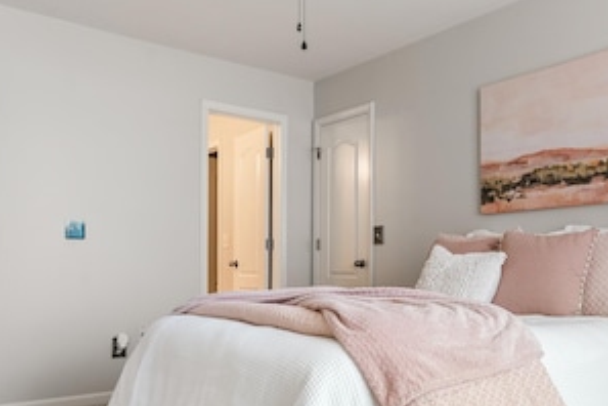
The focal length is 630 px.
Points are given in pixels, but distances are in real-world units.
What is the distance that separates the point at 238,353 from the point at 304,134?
368cm

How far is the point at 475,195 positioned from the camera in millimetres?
3912

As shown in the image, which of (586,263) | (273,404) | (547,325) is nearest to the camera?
(273,404)

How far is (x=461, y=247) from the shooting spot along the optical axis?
3301mm

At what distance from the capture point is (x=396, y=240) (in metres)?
4.50

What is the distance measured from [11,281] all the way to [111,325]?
0.69 meters

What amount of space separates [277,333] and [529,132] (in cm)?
230

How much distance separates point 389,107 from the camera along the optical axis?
465 cm

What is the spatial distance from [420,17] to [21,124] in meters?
2.59

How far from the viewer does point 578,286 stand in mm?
2575

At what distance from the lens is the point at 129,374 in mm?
2503

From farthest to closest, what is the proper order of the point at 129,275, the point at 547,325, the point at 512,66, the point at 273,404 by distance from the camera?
the point at 129,275, the point at 512,66, the point at 547,325, the point at 273,404

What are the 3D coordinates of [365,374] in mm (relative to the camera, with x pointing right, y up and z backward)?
(158, -432, -1539)

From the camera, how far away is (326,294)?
230 centimetres

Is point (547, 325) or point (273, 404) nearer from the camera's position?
point (273, 404)

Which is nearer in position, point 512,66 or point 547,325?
point 547,325

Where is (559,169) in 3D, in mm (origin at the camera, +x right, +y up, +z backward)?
(1418, 183, -3354)

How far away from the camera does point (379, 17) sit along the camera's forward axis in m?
4.06

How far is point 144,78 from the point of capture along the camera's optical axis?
469cm

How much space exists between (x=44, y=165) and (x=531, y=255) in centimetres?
308

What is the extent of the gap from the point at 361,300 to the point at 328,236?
3.16 m

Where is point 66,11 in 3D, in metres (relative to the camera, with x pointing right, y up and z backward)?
(-1.46, 1.18, -4.23)

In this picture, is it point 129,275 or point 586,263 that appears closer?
point 586,263
